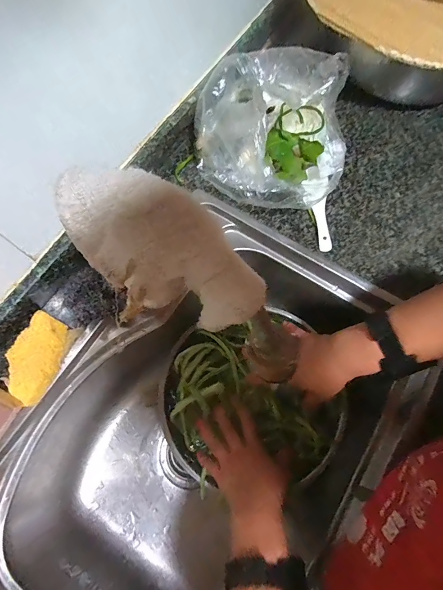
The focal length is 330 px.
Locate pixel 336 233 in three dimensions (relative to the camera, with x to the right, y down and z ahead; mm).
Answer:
(172, -92, 495)

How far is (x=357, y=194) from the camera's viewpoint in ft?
1.691

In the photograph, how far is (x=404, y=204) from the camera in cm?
51.9

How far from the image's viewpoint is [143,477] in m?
0.573

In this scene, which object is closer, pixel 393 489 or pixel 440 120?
pixel 393 489

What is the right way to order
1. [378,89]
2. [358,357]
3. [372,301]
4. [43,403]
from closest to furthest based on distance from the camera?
1. [358,357]
2. [43,403]
3. [372,301]
4. [378,89]

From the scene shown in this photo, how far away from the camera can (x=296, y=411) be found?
0.506 m

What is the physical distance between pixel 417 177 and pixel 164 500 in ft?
2.213

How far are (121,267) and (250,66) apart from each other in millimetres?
388

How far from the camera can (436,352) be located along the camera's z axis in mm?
341

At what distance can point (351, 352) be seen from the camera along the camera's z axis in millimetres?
378

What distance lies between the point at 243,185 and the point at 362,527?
41.6 centimetres

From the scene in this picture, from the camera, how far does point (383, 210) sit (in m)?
0.511

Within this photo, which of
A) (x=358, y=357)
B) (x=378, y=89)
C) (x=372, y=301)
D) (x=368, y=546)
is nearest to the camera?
(x=368, y=546)

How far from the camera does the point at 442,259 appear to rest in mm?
483

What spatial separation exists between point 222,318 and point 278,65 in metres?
0.400

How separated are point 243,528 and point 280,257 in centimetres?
34.5

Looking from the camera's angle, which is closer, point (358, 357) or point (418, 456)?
point (418, 456)

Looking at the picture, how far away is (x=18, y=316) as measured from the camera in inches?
16.94

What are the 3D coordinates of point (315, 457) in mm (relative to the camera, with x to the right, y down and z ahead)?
(137, 237, 482)

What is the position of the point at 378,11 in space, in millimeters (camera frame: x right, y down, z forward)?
(212, -383, 447)

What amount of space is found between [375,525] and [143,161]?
0.519 metres

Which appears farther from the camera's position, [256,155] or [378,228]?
[378,228]
